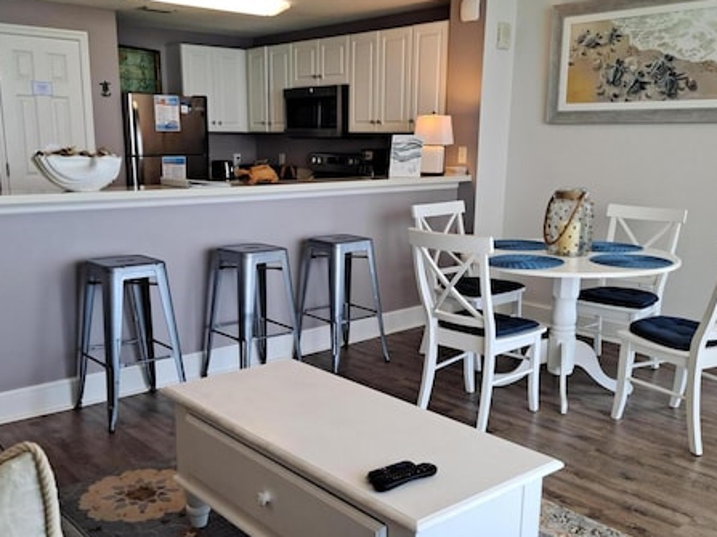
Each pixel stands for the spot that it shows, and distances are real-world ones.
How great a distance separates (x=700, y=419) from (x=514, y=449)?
188cm

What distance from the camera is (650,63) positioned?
4.51 m

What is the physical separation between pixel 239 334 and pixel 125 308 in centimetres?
61

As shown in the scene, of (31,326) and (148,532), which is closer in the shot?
(148,532)

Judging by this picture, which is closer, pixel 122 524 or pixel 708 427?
pixel 122 524

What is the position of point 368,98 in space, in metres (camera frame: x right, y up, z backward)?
(0.08, 1.38, -6.02)

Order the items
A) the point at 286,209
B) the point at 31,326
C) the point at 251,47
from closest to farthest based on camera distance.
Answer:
1. the point at 31,326
2. the point at 286,209
3. the point at 251,47

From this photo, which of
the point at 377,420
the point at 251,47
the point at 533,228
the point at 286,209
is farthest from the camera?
the point at 251,47

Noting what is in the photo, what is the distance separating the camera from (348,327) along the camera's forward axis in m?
4.77

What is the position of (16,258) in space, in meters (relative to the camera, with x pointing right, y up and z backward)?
(-1.57, 0.04, -3.31)

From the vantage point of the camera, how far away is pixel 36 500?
0.93 meters

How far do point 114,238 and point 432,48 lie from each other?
2.91 metres

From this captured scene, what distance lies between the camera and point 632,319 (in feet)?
12.8

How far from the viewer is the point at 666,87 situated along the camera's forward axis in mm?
4452

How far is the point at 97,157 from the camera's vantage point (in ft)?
11.0

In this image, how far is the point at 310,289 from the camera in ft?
15.0

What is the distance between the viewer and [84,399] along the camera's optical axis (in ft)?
11.7

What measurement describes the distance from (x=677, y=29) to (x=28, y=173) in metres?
4.57

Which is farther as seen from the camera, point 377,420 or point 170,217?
point 170,217

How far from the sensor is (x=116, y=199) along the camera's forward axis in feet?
11.5

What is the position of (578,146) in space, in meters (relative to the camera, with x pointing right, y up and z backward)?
(1.47, 0.81, -4.95)

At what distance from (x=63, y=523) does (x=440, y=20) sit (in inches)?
195

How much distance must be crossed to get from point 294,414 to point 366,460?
0.39m
